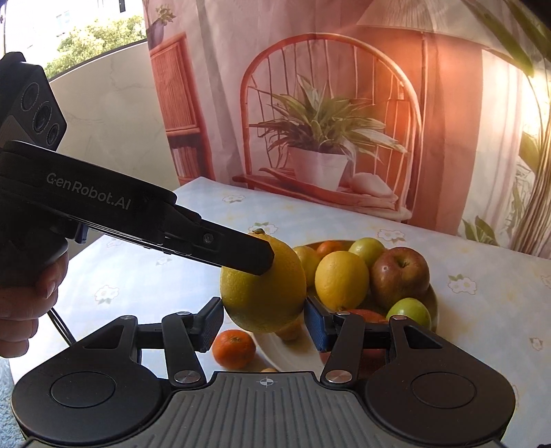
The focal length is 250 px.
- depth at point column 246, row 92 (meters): 0.517
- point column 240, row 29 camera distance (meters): 0.420
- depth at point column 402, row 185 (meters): 0.443
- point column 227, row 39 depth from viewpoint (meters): 0.449
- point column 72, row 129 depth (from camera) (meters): 0.733
